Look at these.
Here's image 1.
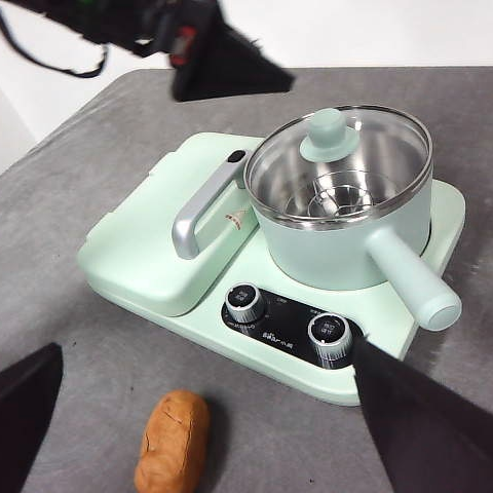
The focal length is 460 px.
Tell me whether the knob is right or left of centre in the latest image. right
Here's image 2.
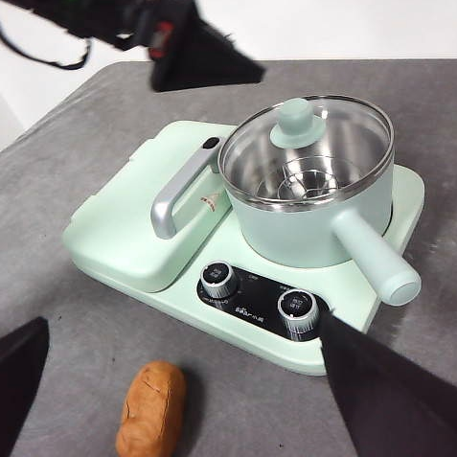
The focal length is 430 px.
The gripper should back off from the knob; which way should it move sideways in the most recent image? left
